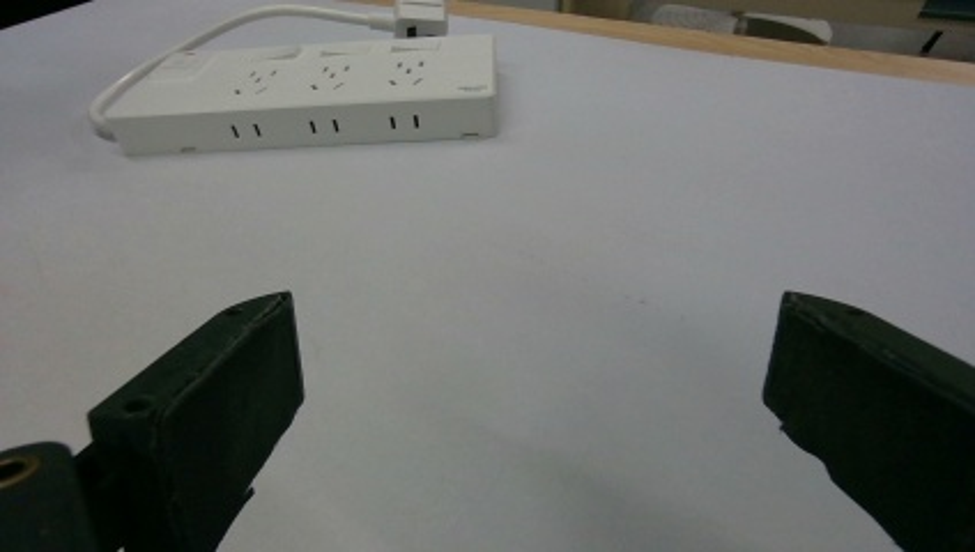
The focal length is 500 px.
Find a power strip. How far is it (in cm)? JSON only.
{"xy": [380, 90], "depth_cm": 26.6}
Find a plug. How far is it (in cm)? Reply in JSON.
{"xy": [415, 26], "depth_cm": 33.5}
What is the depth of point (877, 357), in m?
0.062
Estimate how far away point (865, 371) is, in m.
0.064
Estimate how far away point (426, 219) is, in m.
0.226
